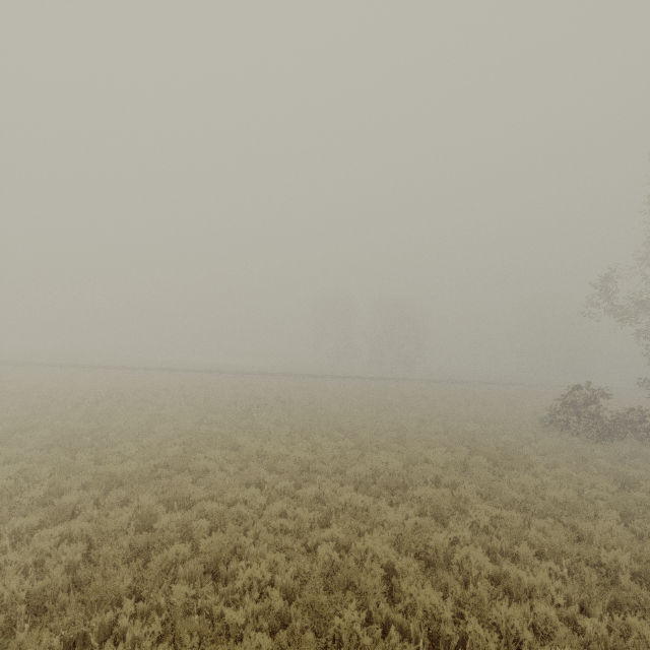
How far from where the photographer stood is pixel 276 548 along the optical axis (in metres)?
6.71

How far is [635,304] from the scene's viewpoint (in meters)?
20.4

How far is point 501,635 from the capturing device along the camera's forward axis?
17.2 ft

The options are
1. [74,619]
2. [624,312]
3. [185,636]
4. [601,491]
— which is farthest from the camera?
[624,312]

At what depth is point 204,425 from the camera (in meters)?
14.9

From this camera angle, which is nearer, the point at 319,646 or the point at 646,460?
the point at 319,646

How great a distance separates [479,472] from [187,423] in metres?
12.0

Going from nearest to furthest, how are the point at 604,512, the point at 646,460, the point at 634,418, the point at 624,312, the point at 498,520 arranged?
the point at 498,520, the point at 604,512, the point at 646,460, the point at 634,418, the point at 624,312

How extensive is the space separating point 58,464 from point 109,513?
3.81 meters

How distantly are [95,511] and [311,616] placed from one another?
5456 mm

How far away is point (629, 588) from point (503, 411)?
18.9 m

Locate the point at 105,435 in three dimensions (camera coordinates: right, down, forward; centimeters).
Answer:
(-833, 417, 1231)

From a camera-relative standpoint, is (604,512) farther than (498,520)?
Yes

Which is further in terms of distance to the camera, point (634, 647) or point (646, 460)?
point (646, 460)

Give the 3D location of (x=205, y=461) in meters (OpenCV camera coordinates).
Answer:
(-3.88, 4.44, 10.55)

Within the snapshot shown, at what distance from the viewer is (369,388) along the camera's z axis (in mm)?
32438

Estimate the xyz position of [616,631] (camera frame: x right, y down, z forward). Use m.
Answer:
(4.67, 4.89, 5.20)

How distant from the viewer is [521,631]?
16.0ft

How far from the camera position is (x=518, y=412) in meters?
23.2

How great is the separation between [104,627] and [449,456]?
36.9 feet
